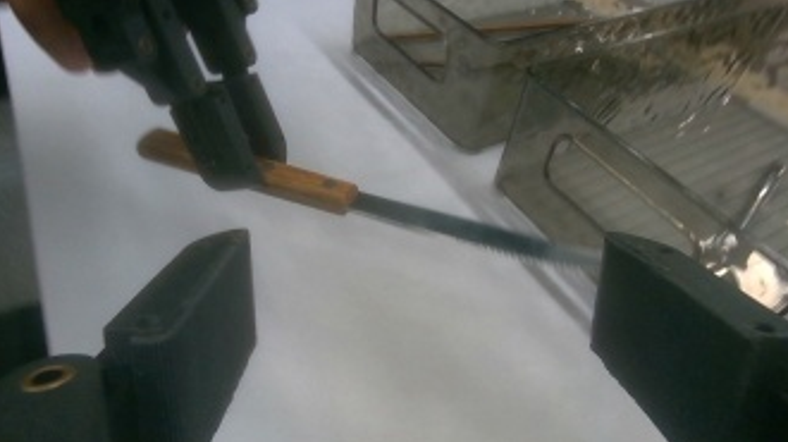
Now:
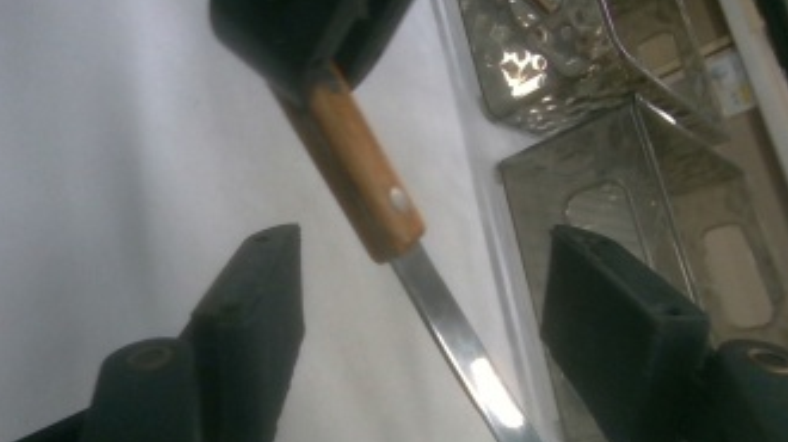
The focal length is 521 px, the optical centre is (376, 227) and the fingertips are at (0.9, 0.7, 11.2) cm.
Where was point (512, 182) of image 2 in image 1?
[512, 188]
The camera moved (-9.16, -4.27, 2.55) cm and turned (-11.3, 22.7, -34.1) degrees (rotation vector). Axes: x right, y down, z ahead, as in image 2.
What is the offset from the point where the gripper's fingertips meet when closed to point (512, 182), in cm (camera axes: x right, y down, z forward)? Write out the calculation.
In image 1: (512, 188)
Lens distortion: small
Corrected for the turn = (512, 188) rotated by (11.3, -22.7, 34.1) degrees = (343, 113)
Disparity in x = 343 - 512 = -169 px
Pixels from centre = 343 - 376 = -33 px
Depth = (focal length * move right - pixels from centre * move ahead) / disparity = (521 * (-9.16) - (-33) * 2.55) / (-169) = (-4772.36 - (-84.15)) / (-169) = -4688.21 / (-169) = 27.7 cm
Right of the camera = (x - centre x) * depth / focal length = (512 - 376) * 27.7 / 521 = 7.2 cm
Down from the camera = (y - centre y) * depth / focal length = (182 - 227) * 27.7 / 521 = -2.4 cm
Offset = (right, down, depth) - fingertips = (7.2, -2.4, 27.7) - (0.9, 0.7, 11.2) = (6.3, -3.1, 16.5) cm
Between the fingers? no
